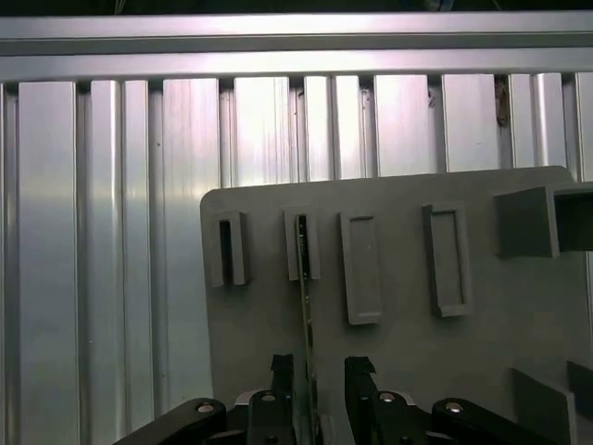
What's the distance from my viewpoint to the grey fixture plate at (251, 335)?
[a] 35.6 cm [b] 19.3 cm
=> b
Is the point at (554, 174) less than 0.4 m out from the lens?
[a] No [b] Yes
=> b
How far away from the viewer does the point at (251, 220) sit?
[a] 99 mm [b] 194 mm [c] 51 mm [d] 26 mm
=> b
